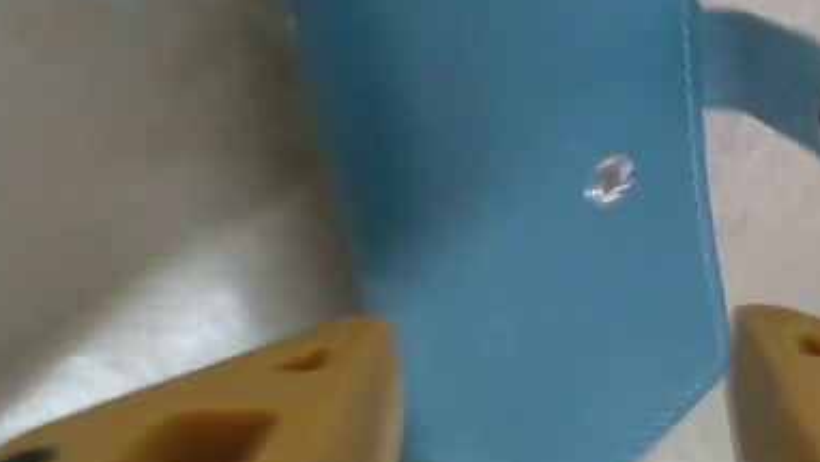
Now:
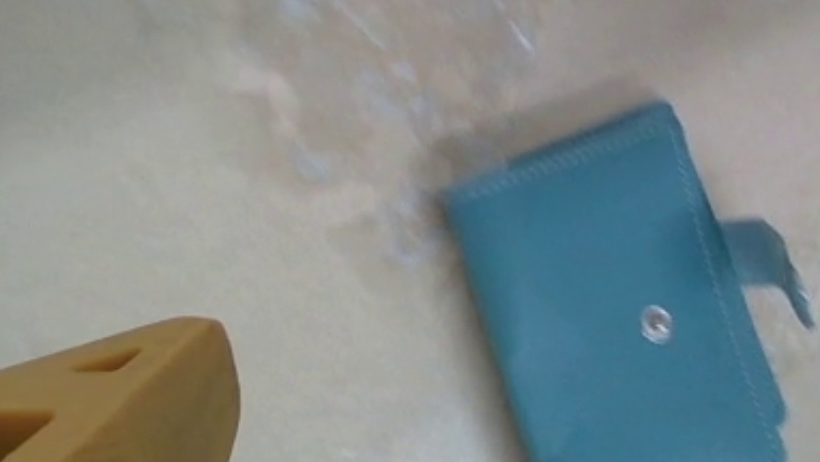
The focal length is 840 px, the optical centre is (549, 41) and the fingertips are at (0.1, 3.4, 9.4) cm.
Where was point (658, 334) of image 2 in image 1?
[613, 195]
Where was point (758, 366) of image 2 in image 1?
[709, 231]
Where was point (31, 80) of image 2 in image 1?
out of view
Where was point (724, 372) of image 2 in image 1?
[680, 246]
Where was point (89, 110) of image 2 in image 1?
out of view
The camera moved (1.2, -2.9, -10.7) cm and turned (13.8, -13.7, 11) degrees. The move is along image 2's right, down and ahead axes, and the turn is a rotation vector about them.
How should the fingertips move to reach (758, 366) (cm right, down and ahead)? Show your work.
In image 1: (709, 231)
Lens distortion: small
Without the rotation = (709, 231) rotated by (-13.8, 13.7, -11) degrees = (1020, 425)
Shift in x = 1020 - 758 = 262 px
Pixels from centre = 1020 - 549 = 471 px
Depth = (focal length × move right - pixels from centre × move ahead) / shift = (840 × 1.2 - 471 × (-10.7)) / 262 = (1008 - (-5039.7)) / 262 = 6047.7 / 262 = 23.1 cm
Right of the camera = (x - centre x) × depth / focal length = (758 - 549) × 23.1 / 840 = 5.7 cm
Down from the camera = (y - centre y) × depth / focal length = (366 - 41) × 23.1 / 840 = 8.9 cm
From the fingertips = (right, down, depth) - fingertips = (5.7, 8.9, 23.1) - (0.1, 3.4, 9.4) = (5.6, 5.5, 13.7) cm
Between the fingers? no
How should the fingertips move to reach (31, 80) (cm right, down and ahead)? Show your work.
In image 1: out of view, so can't triangulate
Estimated depth ≈ 17.8 cm
Right of the camera = (x - centre x) × depth / focal length = (31 - 549) × 17.8 / 840 = -11.0 cm
Down from the camera = (y - centre y) × depth / focal length = (80 - 41) × 17.8 / 840 = 0.8 cm
From the fingertips = (right, down, depth) - fingertips = (-11.0, 0.8, 17.8) - (0.1, 3.4, 9.4) = (-11.1, -2.6, 8.4) cm
Between the fingers? no
